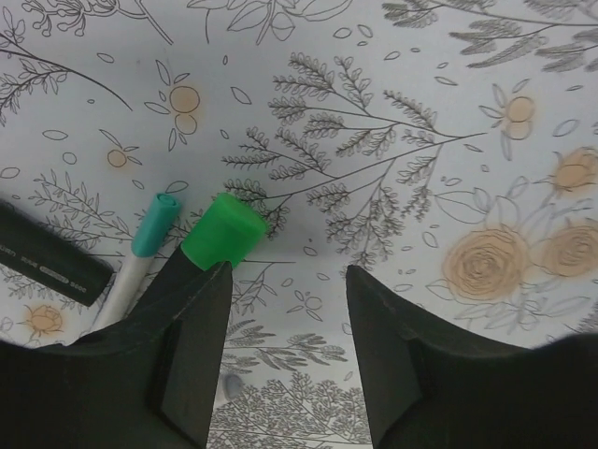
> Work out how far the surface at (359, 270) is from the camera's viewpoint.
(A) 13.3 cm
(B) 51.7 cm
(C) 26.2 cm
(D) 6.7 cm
(A)
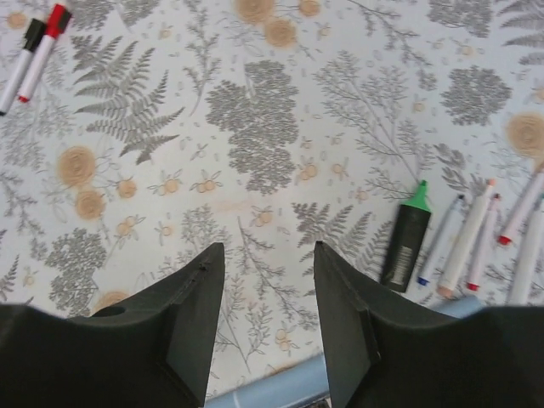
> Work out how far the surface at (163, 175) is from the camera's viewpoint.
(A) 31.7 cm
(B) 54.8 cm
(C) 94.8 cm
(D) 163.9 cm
(A)
